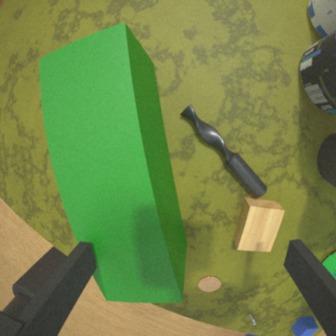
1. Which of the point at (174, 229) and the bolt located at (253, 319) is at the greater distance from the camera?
The bolt located at (253, 319)
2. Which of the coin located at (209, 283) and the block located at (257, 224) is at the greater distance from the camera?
The coin
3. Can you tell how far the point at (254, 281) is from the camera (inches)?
6.8 inches
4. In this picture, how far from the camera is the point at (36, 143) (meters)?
0.173 meters
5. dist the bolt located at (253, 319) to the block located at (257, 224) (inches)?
6.0 inches
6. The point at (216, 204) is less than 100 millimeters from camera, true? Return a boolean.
False
